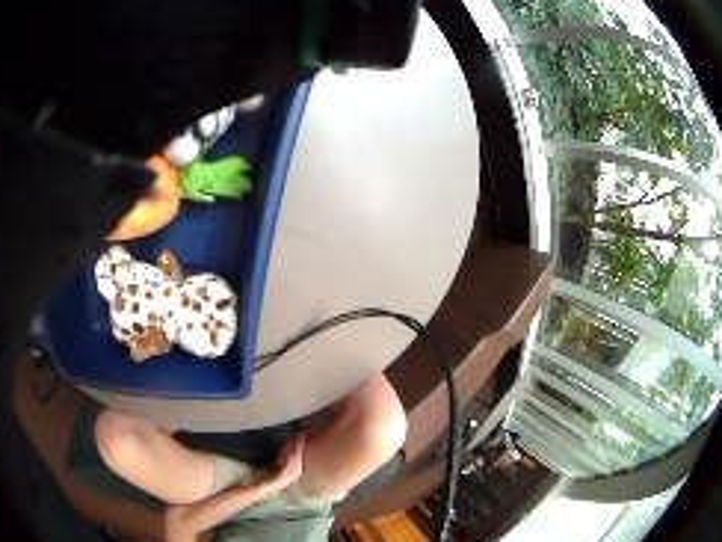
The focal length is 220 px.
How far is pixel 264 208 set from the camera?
18.6 cm

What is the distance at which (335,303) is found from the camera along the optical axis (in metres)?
0.354

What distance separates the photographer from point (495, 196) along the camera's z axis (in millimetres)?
1124

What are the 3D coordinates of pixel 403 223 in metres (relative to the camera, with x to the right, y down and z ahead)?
(0.073, -0.080, 0.371)

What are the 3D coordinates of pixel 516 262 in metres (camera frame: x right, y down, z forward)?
(0.767, -0.036, 0.976)

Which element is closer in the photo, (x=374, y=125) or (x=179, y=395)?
(x=179, y=395)

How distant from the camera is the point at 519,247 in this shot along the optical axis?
1.042m

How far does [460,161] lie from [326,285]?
349 millimetres

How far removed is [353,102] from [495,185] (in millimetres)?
1144

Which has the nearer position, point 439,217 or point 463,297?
point 439,217

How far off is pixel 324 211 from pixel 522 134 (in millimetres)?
1011

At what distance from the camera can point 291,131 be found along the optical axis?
16.5cm

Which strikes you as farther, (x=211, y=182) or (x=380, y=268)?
(x=380, y=268)

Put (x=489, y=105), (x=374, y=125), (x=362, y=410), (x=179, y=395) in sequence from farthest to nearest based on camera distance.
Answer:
(x=489, y=105) > (x=362, y=410) > (x=374, y=125) > (x=179, y=395)

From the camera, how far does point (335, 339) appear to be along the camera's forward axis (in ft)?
1.236

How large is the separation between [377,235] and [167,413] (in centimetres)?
48.3

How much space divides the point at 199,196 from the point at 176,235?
0.061 metres

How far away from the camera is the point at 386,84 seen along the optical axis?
0.892 ft

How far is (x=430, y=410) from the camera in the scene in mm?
748

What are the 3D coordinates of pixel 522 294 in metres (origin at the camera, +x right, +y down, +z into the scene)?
(0.683, 0.106, 0.827)

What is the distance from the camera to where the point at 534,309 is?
0.921m

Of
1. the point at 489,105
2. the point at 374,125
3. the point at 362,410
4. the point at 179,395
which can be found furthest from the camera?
the point at 489,105

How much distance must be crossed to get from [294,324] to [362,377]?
0.211 metres
